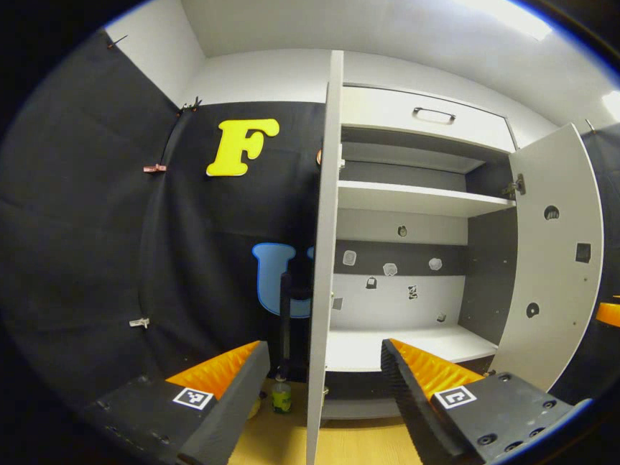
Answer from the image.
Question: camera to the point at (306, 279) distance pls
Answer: 82.6 cm

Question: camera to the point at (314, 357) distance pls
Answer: 19.1 cm

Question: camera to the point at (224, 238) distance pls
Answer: 84.3 cm

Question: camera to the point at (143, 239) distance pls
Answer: 75.2 cm

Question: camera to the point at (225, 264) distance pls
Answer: 83.6 cm

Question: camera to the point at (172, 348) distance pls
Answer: 78.5 cm

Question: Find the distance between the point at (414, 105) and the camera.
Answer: 46.3 cm

